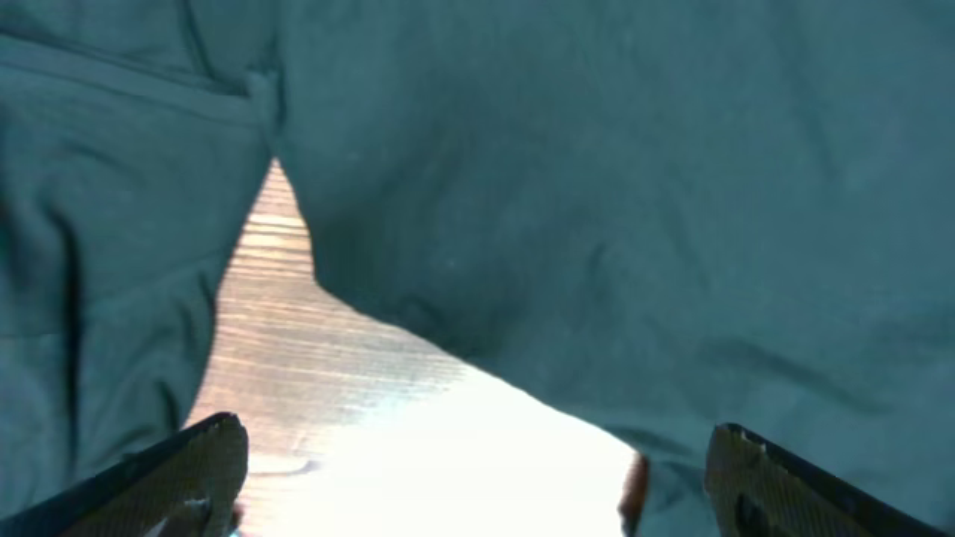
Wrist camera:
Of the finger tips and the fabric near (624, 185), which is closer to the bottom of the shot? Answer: the finger tips
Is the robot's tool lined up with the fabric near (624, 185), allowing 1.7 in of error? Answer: no
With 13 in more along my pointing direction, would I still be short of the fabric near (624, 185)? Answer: no
